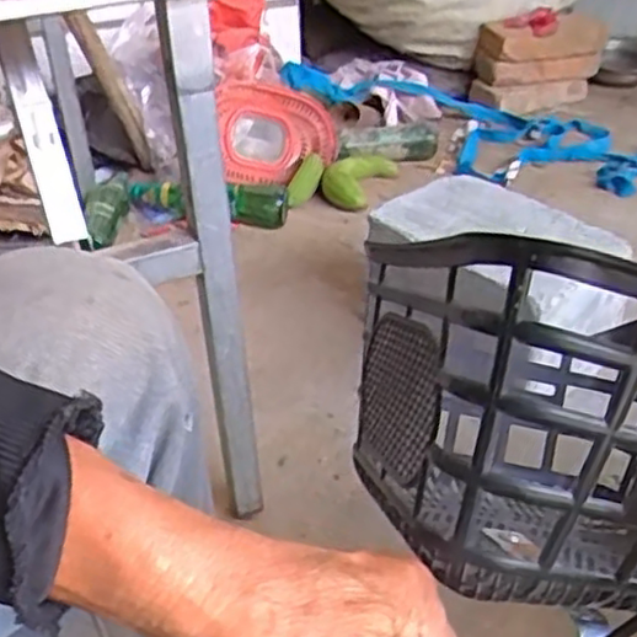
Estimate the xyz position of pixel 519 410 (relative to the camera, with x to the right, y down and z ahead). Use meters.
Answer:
(0.065, 0.030, 0.267)

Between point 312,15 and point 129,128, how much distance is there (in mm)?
600

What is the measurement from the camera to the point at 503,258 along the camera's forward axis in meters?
0.263

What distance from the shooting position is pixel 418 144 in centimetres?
155.5

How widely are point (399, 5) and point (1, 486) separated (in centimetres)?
161.5

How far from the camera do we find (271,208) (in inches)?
53.40

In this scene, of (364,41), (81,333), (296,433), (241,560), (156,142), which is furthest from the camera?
(364,41)

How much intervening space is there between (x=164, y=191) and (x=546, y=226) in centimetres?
66.5

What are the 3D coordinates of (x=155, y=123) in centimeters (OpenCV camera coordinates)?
(-28.9, -34.5, 148.5)

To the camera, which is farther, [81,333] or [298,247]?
[298,247]

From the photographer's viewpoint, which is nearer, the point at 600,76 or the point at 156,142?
the point at 156,142

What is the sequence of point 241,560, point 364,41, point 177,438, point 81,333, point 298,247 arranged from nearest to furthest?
point 241,560 < point 81,333 < point 177,438 < point 298,247 < point 364,41

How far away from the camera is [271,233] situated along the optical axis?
53.65 inches

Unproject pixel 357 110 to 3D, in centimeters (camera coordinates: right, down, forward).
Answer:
(7.8, -41.8, 168.6)

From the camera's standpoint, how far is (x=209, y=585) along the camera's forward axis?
25.8 cm

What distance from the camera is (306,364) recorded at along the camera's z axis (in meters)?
1.081

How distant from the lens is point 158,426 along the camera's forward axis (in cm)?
35.5

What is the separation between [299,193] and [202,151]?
91.1 centimetres

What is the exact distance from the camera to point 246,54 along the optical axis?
147.3 centimetres

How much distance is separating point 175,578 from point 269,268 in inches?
41.36

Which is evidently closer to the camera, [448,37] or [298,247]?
[298,247]

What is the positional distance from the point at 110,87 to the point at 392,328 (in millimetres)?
1259

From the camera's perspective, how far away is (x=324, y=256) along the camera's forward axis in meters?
1.302
